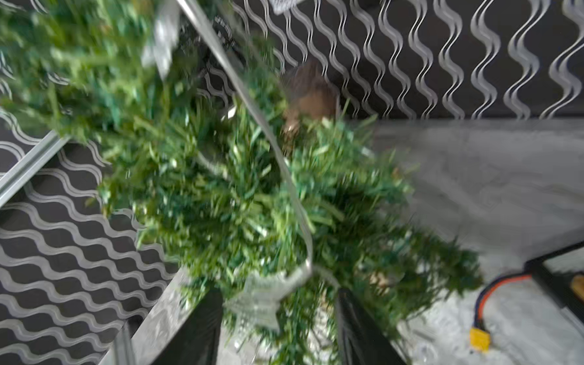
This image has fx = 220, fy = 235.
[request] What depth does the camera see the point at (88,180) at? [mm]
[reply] About 490 mm.
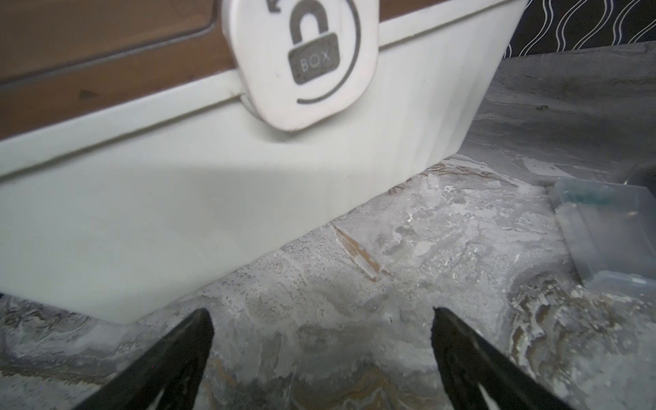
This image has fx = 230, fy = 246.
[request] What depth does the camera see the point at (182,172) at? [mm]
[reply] About 96 mm.
